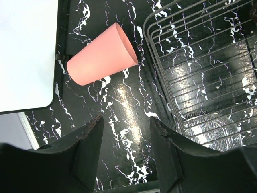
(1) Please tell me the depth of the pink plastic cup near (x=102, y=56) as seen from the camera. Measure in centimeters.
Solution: Roughly 28.3 centimeters.
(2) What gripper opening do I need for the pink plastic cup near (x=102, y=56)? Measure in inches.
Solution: It's about 2.8 inches across.
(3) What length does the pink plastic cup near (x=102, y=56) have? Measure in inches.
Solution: 5.7 inches or so.
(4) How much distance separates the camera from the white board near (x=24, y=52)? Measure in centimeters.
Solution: The camera is 30.0 centimeters from the white board near (x=24, y=52).
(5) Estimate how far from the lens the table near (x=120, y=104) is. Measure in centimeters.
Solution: Its depth is about 37.7 centimeters.
